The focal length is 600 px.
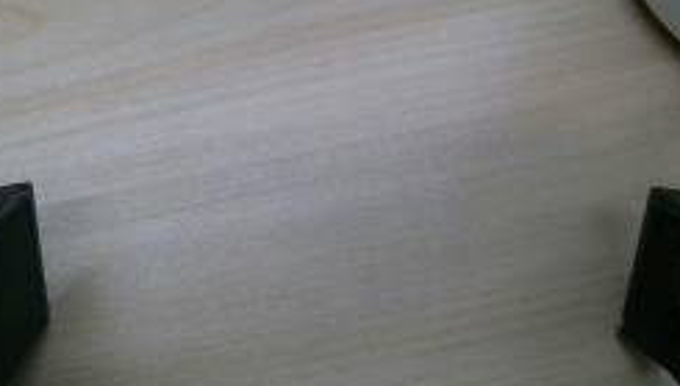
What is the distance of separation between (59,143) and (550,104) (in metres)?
0.09

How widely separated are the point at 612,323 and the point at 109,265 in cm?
8.1

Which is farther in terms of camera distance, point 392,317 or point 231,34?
point 231,34

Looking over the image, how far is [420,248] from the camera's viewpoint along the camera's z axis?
0.10 m

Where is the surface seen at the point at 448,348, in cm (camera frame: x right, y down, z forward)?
(1.6, 2.4, 9.6)

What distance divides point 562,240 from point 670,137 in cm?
3.1

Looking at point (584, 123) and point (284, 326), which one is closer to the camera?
point (284, 326)

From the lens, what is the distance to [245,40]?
11.8 cm

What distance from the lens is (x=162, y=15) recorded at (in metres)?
0.12

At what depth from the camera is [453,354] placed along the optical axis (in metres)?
0.10

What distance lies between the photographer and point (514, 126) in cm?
11.5

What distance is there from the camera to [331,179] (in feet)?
0.35

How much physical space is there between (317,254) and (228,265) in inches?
0.58

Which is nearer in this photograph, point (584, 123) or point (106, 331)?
point (106, 331)

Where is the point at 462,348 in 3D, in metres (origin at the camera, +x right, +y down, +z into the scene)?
(0.019, 0.024, 0.096)

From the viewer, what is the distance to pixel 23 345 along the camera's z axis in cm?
7.7

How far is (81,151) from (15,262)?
0.04 meters

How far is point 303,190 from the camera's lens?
10.5 centimetres

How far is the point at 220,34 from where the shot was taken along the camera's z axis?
0.388 feet

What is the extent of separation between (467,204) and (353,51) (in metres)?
0.04

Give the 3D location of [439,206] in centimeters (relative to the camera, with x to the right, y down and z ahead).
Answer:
(1.7, 0.2, 10.6)
